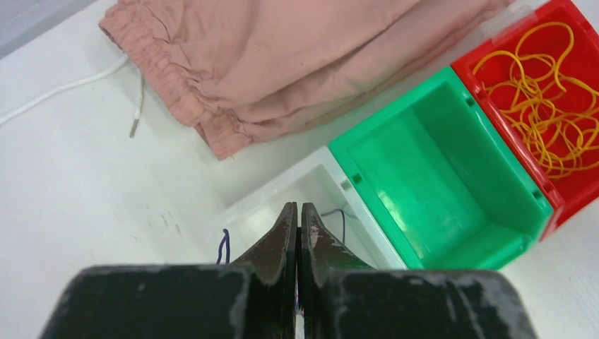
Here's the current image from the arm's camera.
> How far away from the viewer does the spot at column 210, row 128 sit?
approx. 0.295 meters
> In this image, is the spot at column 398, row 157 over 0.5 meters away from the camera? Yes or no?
no
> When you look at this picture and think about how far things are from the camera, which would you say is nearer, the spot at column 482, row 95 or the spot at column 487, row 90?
the spot at column 482, row 95
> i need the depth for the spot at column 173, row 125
approx. 0.314 meters
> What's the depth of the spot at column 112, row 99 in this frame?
approx. 0.316 meters
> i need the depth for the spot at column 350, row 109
approx. 0.312 meters
